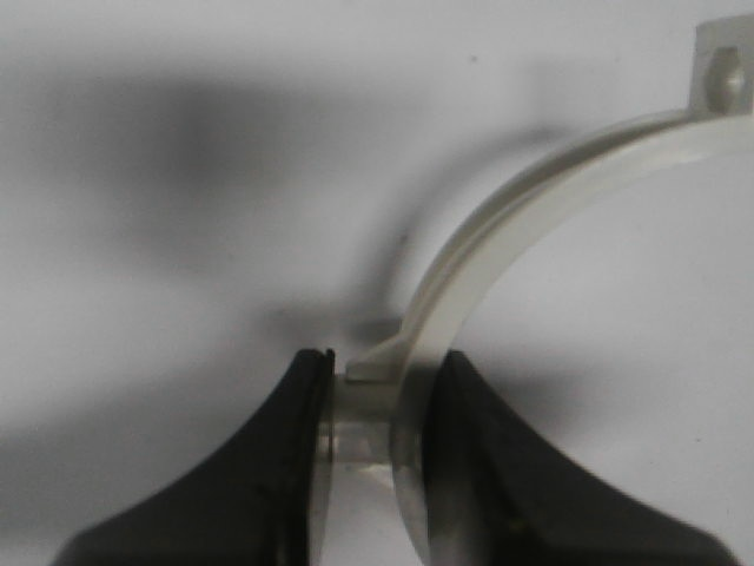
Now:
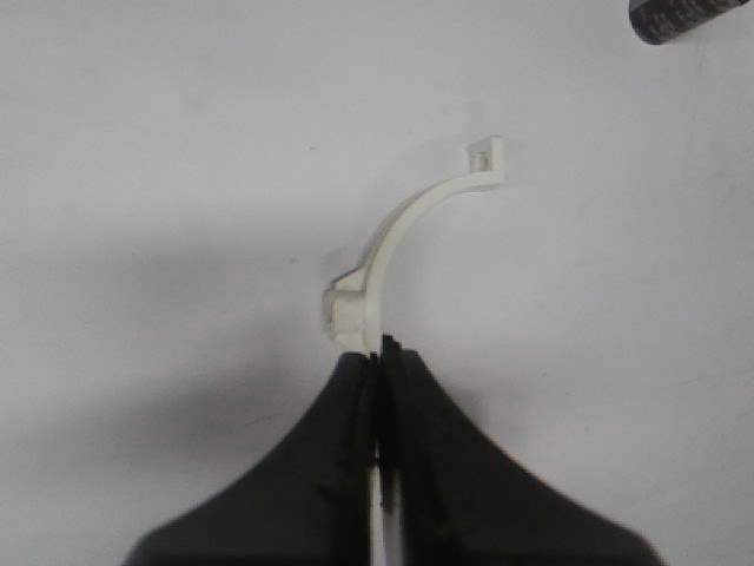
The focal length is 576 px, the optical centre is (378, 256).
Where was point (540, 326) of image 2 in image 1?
[698, 368]
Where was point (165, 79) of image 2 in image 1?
out of view
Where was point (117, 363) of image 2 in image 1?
[84, 370]
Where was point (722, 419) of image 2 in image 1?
out of view
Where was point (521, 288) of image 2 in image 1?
[684, 312]
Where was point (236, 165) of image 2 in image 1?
[314, 63]
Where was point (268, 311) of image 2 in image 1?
[331, 309]
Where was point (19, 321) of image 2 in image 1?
out of view
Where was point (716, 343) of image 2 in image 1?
out of view
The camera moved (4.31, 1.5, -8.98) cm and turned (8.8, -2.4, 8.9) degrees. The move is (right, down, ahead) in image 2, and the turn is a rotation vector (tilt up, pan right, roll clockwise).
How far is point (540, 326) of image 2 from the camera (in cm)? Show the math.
Match in image 1: (698, 368)
Lens distortion: small
Corrected for the turn = (698, 368) rotated by (-8.8, 2.4, -8.9) degrees = (764, 410)
Shift in x = 764 - 540 = 224 px
Pixels from centre = 764 - 378 = 386 px
Depth = (focal length * move right - pixels from centre * move ahead) / shift = (576 * 4.31 - 386 * (-8.98)) / 224 = (2482.56 - (-3466.28)) / 224 = 5948.84 / 224 = 26.6 cm
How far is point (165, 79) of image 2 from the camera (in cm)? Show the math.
Match in image 1: out of view, so can't triangulate
Depth by eye ≈ 22.9 cm
